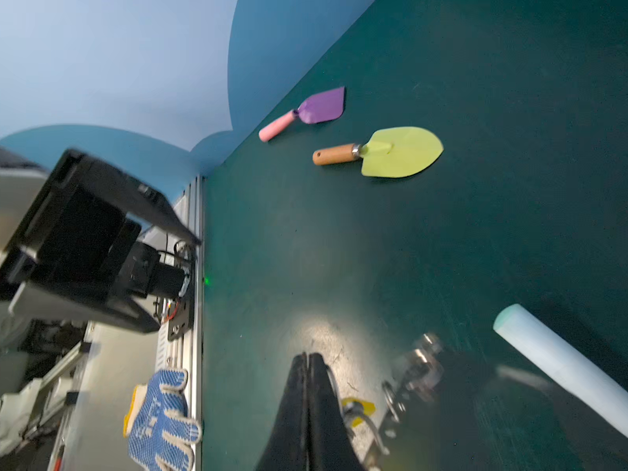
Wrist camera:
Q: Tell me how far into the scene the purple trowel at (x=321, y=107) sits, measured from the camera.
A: 18.3 in
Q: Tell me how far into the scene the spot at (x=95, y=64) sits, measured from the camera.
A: 19.3 in
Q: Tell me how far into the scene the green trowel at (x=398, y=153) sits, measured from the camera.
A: 13.1 in
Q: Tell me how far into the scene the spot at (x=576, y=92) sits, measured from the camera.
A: 9.8 in
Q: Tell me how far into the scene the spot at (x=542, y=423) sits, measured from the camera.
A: 7.9 in
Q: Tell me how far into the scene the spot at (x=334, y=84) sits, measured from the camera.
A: 19.3 in
